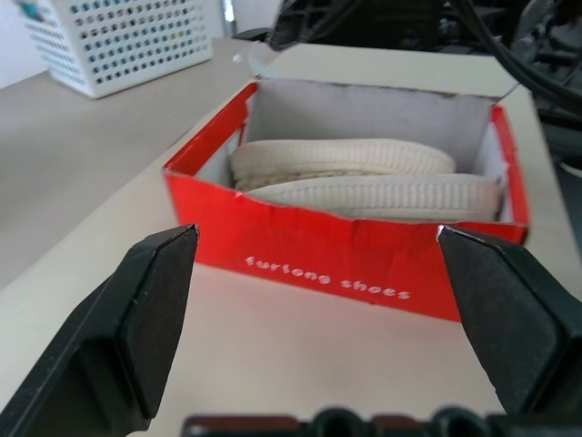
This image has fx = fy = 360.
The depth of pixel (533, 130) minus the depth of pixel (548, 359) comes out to 30.4 cm.
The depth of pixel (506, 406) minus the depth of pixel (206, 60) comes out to -53.5 cm.
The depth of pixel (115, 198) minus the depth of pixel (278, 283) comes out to 8.5 cm.
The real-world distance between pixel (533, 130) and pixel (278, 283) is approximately 31.9 cm.
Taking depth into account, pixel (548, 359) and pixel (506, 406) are 1.6 cm apart.
